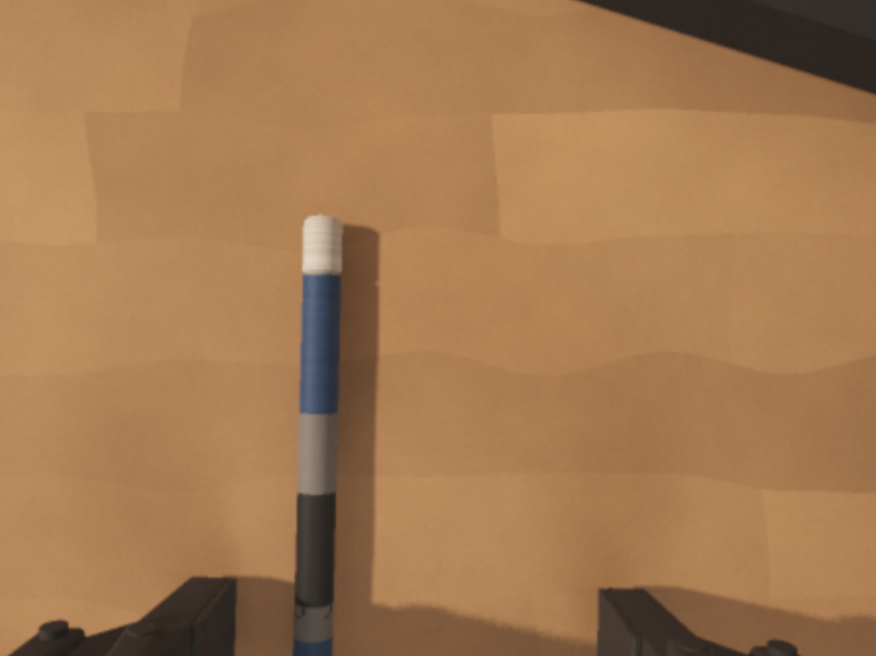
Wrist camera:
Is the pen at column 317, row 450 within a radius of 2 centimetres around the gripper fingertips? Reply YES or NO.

NO

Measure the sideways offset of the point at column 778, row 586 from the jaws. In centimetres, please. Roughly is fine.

The sideways correction needed to align the end effector with the point at column 778, row 586 is 8 centimetres right.

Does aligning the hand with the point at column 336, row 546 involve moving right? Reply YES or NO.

NO

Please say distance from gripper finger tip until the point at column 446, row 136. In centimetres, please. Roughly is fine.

From the end effector fingertips to the point at column 446, row 136 it is 11 centimetres.

